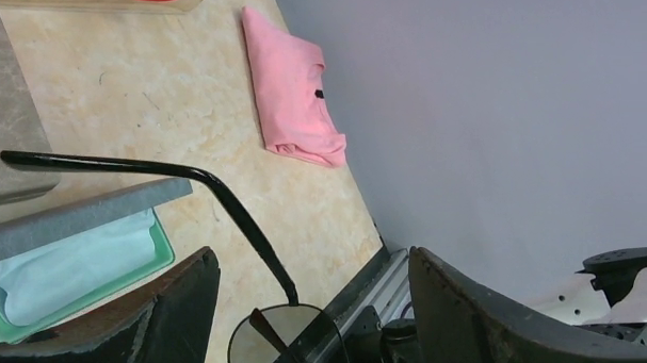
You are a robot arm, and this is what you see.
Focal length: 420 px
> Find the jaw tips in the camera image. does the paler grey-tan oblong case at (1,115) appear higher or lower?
In the camera image, the paler grey-tan oblong case at (1,115) appears higher than the jaw tips.
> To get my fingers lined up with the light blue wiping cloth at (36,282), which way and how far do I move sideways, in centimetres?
Approximately 21.1 cm to the left.
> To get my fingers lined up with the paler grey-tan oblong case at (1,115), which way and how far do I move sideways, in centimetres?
Approximately 23.1 cm to the left.
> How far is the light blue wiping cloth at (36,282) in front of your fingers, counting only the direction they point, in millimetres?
Still 73 mm.
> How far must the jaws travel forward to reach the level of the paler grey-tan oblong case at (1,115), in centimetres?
16.1 cm or so.
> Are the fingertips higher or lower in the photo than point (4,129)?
In the photo, the fingertips appear lower than point (4,129).
